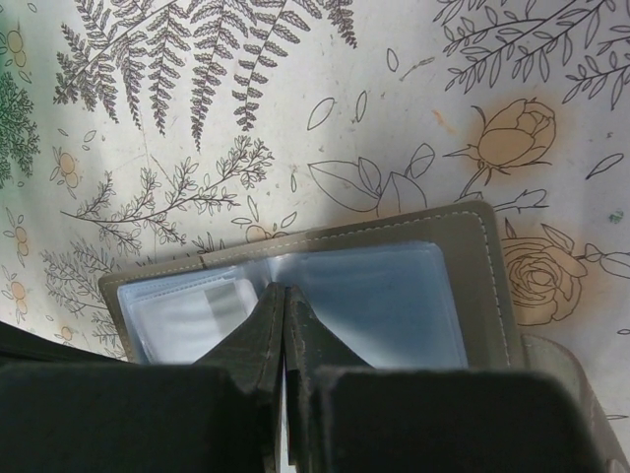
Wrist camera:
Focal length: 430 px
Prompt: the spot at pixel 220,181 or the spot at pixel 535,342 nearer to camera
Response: the spot at pixel 535,342

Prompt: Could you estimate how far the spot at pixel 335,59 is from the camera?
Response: 5.1 inches

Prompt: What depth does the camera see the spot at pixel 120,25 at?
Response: 6.2 inches

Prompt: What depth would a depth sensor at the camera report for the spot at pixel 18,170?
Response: 8.1 inches

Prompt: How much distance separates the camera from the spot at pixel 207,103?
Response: 5.9 inches

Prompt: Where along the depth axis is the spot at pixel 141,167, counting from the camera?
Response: 6.7 inches

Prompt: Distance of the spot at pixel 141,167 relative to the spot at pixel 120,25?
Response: 2.1 inches

